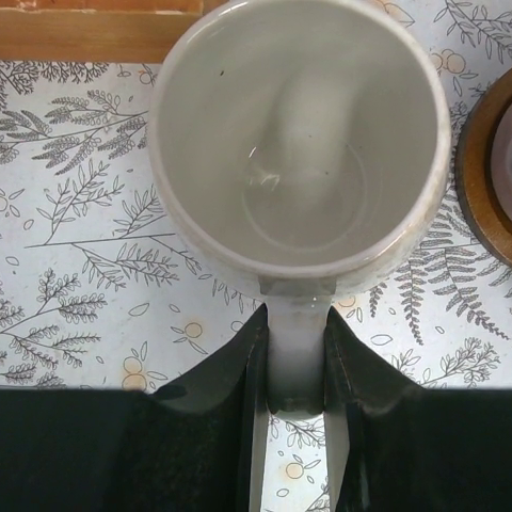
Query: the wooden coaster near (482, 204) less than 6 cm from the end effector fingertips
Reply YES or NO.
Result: NO
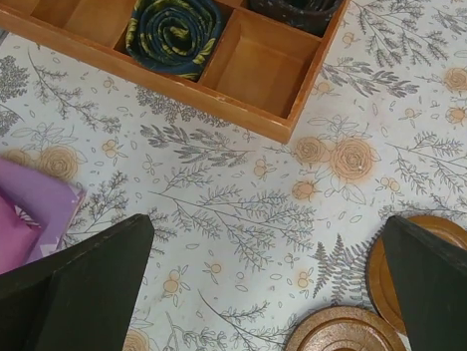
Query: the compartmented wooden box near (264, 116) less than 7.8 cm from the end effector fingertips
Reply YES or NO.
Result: NO
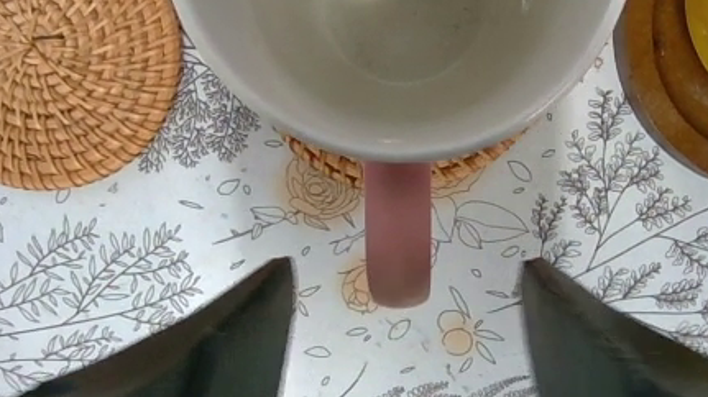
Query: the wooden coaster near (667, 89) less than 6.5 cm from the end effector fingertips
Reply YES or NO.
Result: NO
